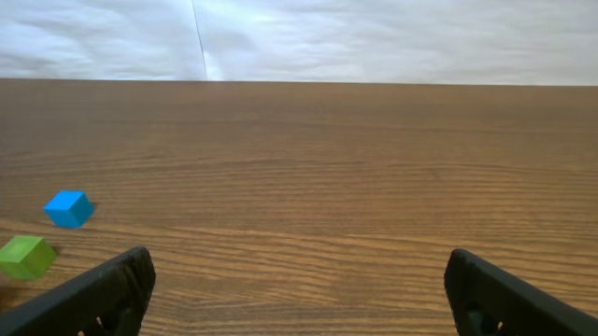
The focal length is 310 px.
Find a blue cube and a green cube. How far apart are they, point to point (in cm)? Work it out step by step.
Blue cube: at (69, 208), depth ≈ 29.8 cm
Green cube: at (28, 256), depth ≈ 25.2 cm
Offset across the image ≈ 3.4 cm
Depth offset = 29.8 - 25.2 = 4.6 cm
Total distance = √(offset across the image² + depth offset²) = √(3.4² + 4.6²) = 5.7 cm
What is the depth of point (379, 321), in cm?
23.3
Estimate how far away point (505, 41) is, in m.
0.526
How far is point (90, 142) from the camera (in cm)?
44.3
